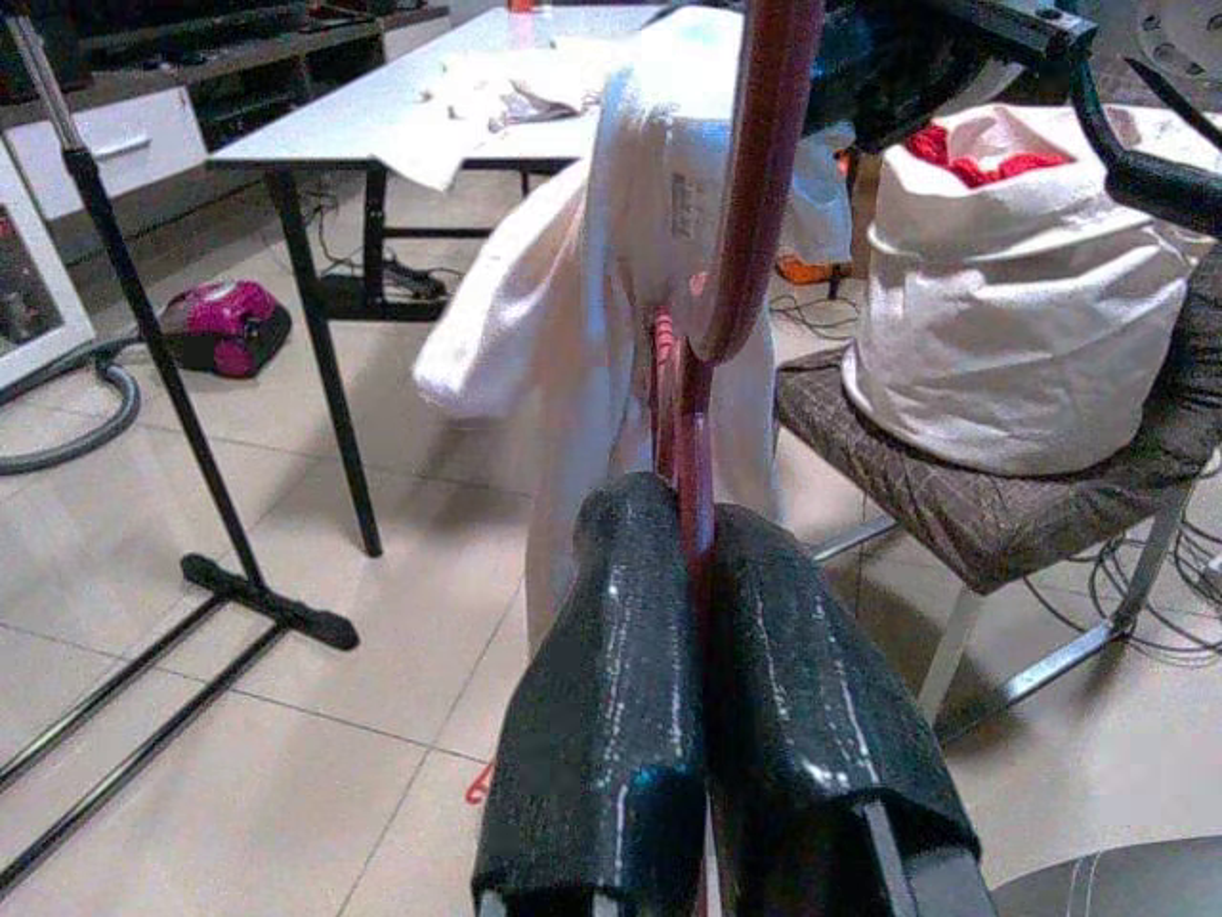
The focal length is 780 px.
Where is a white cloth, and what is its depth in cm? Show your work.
Position in the image: (1007, 352)
Opposite edges: (872, 232), (1167, 347)
Size in the image = √((1167 - 872)² + (347 - 232)²) = 317 px
Physical size ≈ 31.2 cm
Depth = focal length × physical size / size in the image = 780 × 31.2 / 317 = 76.8 cm
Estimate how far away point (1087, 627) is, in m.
1.228
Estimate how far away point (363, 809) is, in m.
0.950
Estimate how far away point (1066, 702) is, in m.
1.100
